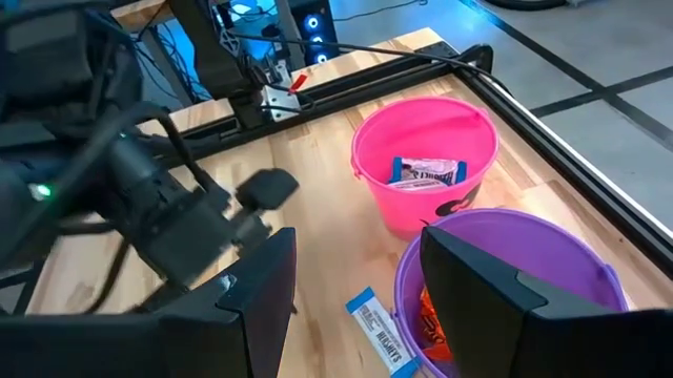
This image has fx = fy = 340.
- Find the left/right offset of the purple bucket at (519, 237) relative to the tips of the gripper.
[A] 14.4cm to the right
[B] 14.4cm to the left
- A
- Is the tool tip left of the pink bucket at (426, 127)?
[A] No
[B] Yes
- B
- Quick check: fingertips to the purple bucket at (519, 237), along the approach axis, how far?
[A] 44.5cm
[B] 31.4cm
[C] 15.6cm
[D] 22.1cm
- C
- How far should I advance the hand so its fingertips are level with the pink bucket at (426, 127)?
[A] 17.2cm
[B] 32.3cm
- B
